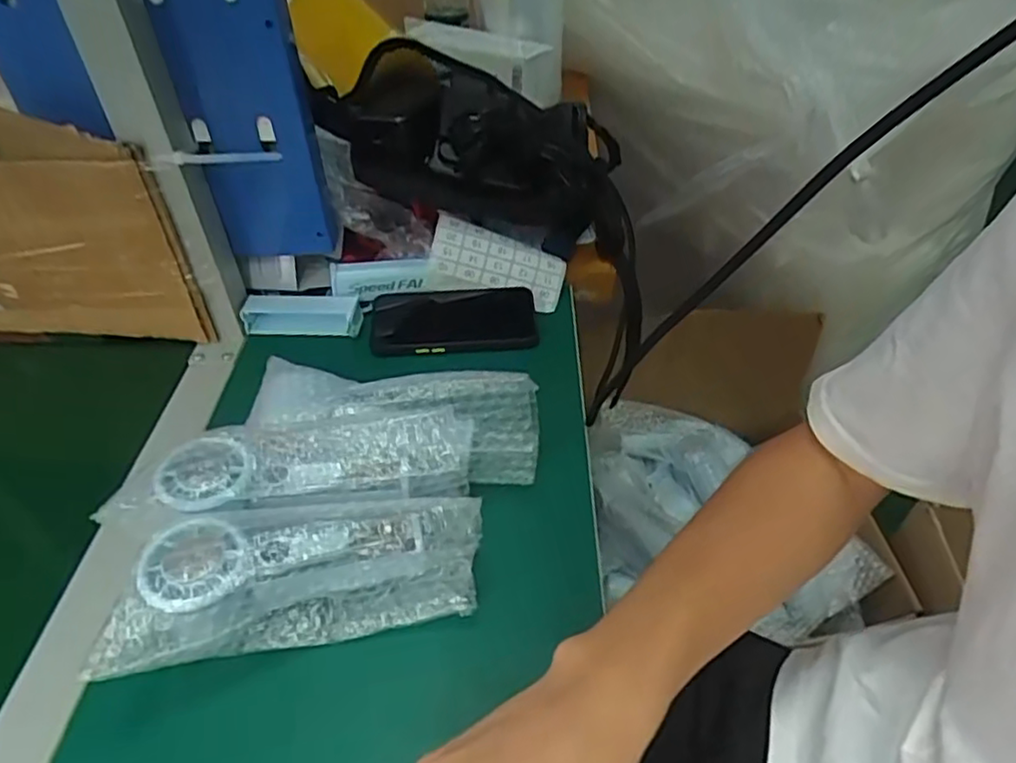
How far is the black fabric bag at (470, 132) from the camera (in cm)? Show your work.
Edge pixels: (309, 87), (625, 212)
Physical size ≈ 33.3 cm
Size in pixels = √((625 - 309)² + (212 - 87)²) = 340 px
Focal length ≈ 660 px
Distance from the camera = focal length × physical size / size in pixels = 660 × 33.3 / 340 = 64.6 cm
